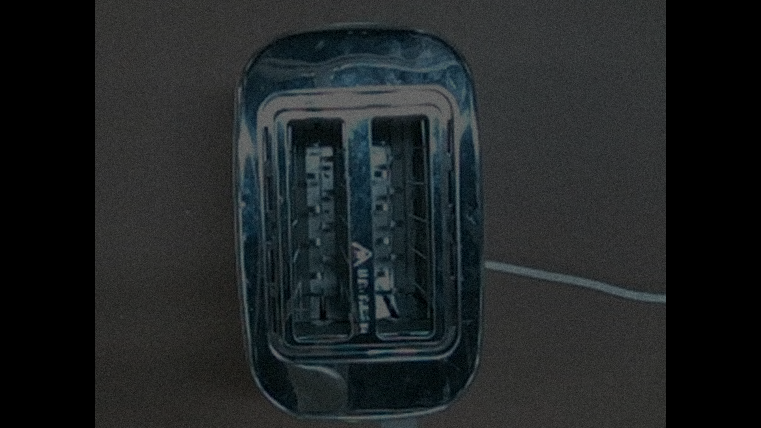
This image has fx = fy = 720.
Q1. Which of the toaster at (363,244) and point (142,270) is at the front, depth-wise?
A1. The toaster at (363,244).

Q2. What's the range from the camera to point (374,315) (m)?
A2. 0.457 metres.

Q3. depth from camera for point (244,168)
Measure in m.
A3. 0.441 metres.

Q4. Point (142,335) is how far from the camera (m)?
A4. 0.620 metres.

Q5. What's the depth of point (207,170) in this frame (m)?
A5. 0.616 metres.

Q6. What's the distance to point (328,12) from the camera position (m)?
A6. 0.617 metres.

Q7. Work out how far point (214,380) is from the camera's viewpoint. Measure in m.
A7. 0.629 metres.

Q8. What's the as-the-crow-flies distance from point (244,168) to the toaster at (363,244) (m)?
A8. 0.088 metres.

